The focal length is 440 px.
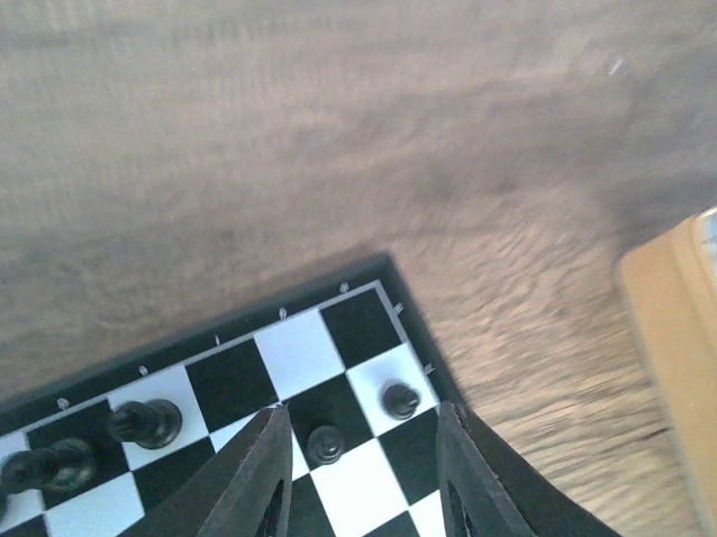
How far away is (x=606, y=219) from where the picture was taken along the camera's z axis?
0.899 ft

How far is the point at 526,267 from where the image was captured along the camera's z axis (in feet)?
0.830

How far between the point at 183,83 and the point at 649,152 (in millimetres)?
308

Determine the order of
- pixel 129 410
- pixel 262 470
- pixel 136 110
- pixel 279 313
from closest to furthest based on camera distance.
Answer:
pixel 262 470 → pixel 129 410 → pixel 279 313 → pixel 136 110

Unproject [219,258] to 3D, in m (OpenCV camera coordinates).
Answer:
(-0.071, -0.005, 0.227)

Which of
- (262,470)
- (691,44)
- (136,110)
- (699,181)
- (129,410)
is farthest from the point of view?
(691,44)

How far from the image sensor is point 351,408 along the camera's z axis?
195mm

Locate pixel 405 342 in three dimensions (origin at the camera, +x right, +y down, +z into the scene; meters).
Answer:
(0.022, 0.035, 0.210)

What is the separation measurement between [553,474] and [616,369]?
0.070 meters

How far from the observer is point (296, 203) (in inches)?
9.63

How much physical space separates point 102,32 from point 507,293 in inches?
11.23

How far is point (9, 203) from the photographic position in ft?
0.722

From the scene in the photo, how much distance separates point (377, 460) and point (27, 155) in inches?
9.22

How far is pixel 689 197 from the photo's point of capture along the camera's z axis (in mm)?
291

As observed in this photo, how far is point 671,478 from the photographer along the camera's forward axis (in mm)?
223

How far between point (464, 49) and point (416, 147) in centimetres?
9.5

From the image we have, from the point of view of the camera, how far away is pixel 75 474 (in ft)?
0.537

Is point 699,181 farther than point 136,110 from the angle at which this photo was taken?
Yes

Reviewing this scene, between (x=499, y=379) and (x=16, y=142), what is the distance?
11.14 inches

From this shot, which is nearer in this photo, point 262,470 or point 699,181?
point 262,470

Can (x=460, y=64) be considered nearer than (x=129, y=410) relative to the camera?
No

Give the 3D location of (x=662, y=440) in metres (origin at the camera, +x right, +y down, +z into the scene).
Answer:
(0.162, 0.092, 0.229)

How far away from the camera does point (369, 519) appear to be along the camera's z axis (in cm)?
18.0
